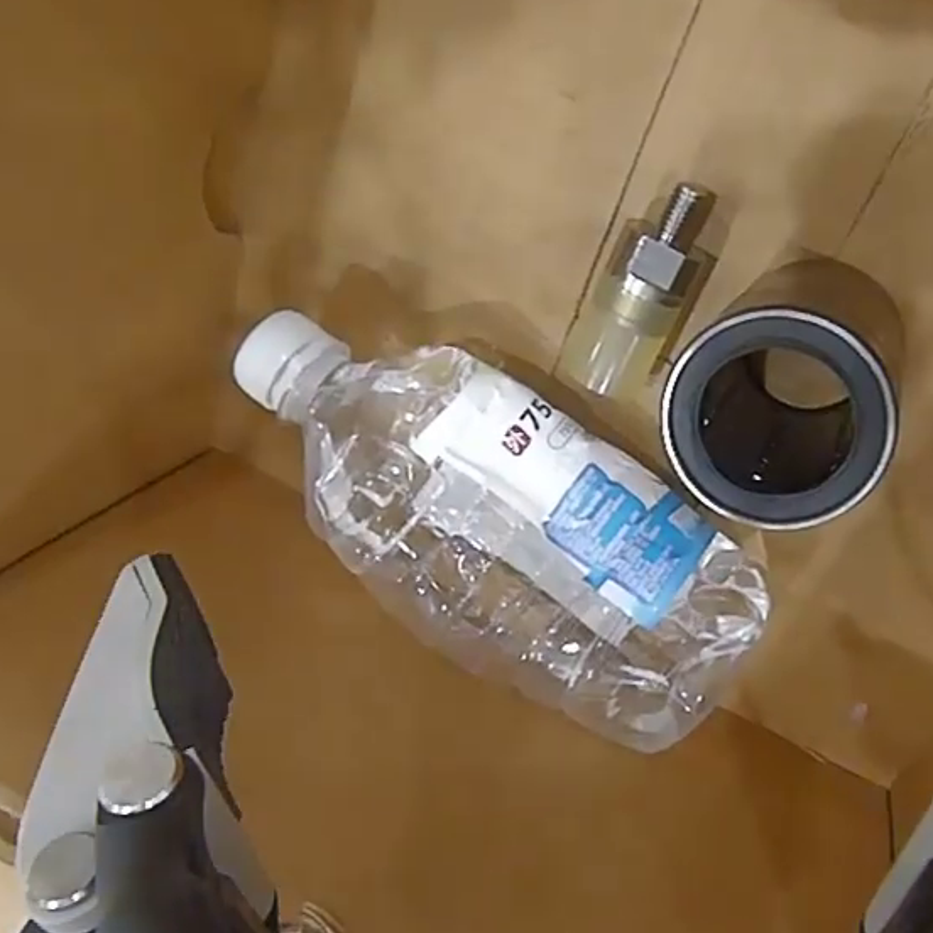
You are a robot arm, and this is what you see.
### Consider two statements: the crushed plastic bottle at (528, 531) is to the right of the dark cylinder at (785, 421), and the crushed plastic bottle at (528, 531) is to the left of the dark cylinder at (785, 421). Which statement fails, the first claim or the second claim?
The first claim.

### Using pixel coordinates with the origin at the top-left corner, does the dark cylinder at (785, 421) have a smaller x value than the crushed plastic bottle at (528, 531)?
No.

